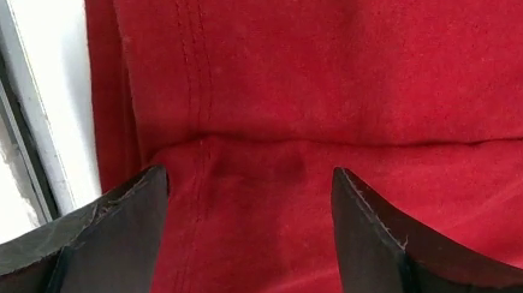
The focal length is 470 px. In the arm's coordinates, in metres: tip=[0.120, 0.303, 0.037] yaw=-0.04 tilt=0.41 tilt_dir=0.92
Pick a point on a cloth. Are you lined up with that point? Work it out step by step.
Cloth: pixel (397, 7)
Where the gripper would land: (234, 139)
Error right in the image ~ 0.057 m
Error up in the image ~ 0.042 m
Image right, in the arm's axes = (cos(yaw), sin(yaw)) = (cos(-0.04), sin(-0.04)) = (0.999, -0.040)
Image up, in the arm's axes = (-sin(yaw), cos(yaw)) = (0.040, 0.999)
Move = error right * image right + error up * image up = 0.057 * (0.999, -0.040) + 0.042 * (0.040, 0.999) = (0.059, 0.040) m
Goal = tip + move = (0.120, 0.303) + (0.059, 0.040) = (0.179, 0.343) m
Length of the move = sqrt(0.059**2 + 0.040**2) = 0.071 m
Lined up (within 0.02 m)? 0.071 >= 0.02, so no
